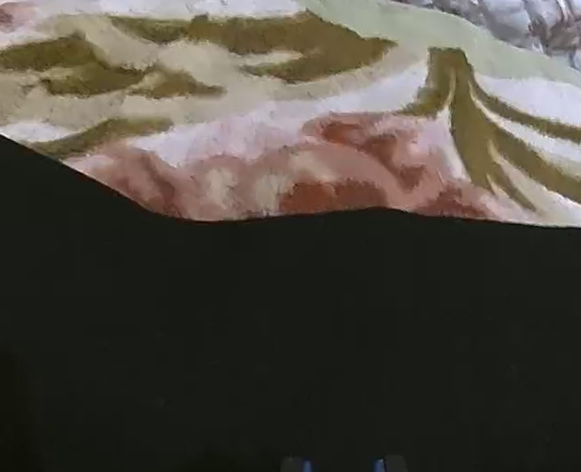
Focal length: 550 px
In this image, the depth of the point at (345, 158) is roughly 25 cm.
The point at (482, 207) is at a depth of 25 cm.
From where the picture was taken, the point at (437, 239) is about 21 cm away.
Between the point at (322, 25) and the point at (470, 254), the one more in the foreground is the point at (470, 254).
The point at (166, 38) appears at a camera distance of 26 cm.
